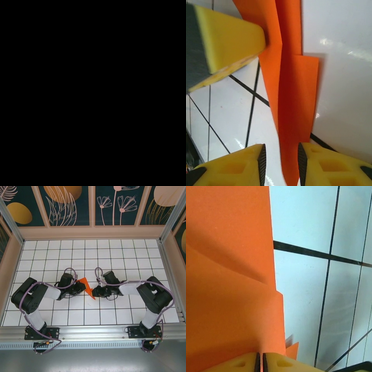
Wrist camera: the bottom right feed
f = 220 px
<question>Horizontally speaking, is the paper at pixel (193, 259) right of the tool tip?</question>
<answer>No.</answer>
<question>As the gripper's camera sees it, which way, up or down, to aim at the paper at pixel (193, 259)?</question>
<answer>Up.</answer>
